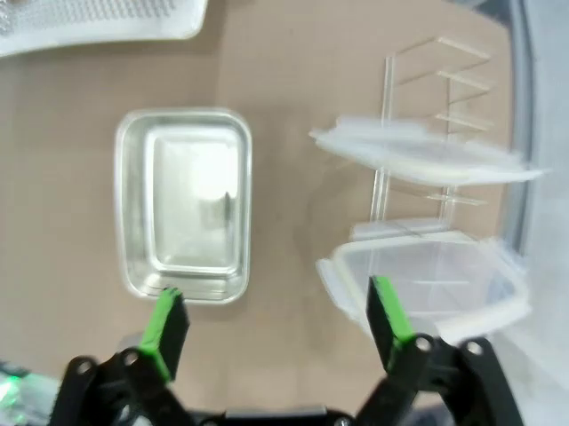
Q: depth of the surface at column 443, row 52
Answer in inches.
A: 12.9 in
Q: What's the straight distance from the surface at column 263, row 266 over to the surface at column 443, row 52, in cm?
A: 34.1 cm
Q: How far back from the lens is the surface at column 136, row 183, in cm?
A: 32.4 cm
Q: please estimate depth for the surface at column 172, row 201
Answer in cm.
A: 34.1 cm
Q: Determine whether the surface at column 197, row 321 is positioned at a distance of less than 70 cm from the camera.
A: yes
